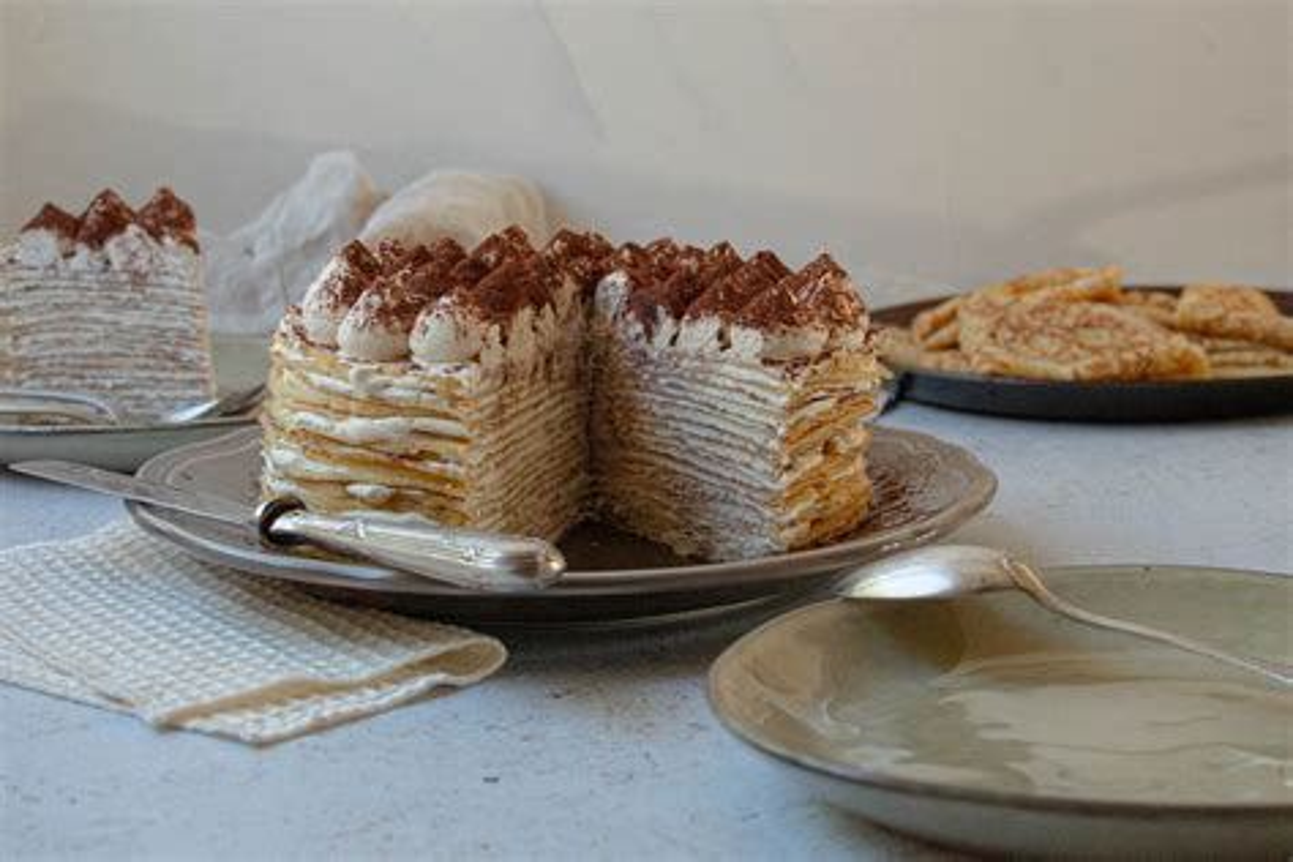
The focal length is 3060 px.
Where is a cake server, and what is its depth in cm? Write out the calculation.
Location: (342, 533)
Edge pixels: (9, 467), (560, 571)
Size in the image = √((560 − 9)² + (571 − 467)²) = 561 px
True size ≈ 17.9 cm
Depth = focal length × true size ÷ size in the image = 3060 × 17.9 ÷ 561 = 97.6 cm
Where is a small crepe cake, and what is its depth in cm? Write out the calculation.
Location: (579, 399)
Edge pixels: (274, 377), (868, 405)
Size in the image = √((868 − 274)² + (405 − 377)²) = 595 px
True size ≈ 20.9 cm
Depth = focal length × true size ÷ size in the image = 3060 × 20.9 ÷ 595 = 107.5 cm
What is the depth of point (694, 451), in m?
1.096
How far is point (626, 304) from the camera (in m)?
1.122
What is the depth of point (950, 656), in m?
0.934
